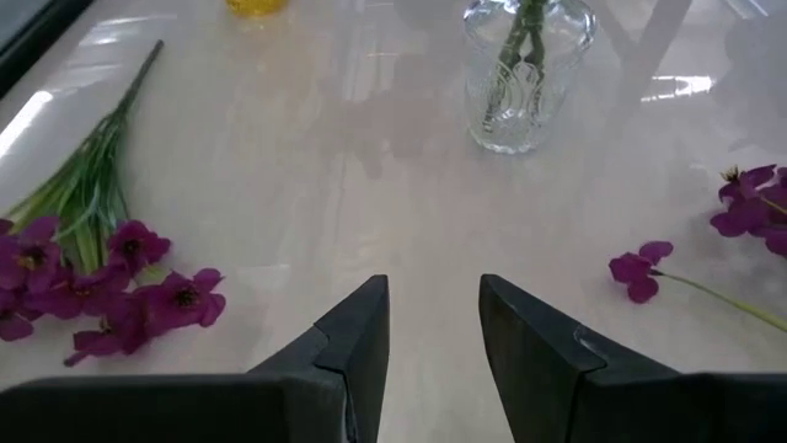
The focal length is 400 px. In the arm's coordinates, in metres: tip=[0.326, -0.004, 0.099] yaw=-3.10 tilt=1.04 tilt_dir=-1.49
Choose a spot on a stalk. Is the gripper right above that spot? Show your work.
Stalk: at (640, 271)
Going straight down, the gripper lands at: (433, 401)
Offset right in the image: about 0.106 m
Offset up in the image: about 0.054 m
Image right, in the arm's axes = (cos(yaw), sin(yaw)) = (cos(-3.10), sin(-3.10)) = (-0.999, -0.042)
Image up, in the arm's axes = (-sin(yaw), cos(yaw)) = (0.042, -0.999)
Move = offset right * image right + offset up * image up = 0.106 * (-0.999, -0.042) + 0.054 * (0.042, -0.999) = (-0.104, -0.058) m
Goal = tip + move = (0.326, -0.004) + (-0.104, -0.058) = (0.222, -0.062) m
Length of the move = sqrt((-0.104)^2 + (-0.058)^2) = 0.119 m
Lined up (within 0.02 m)? 0.119 >= 0.02, so no
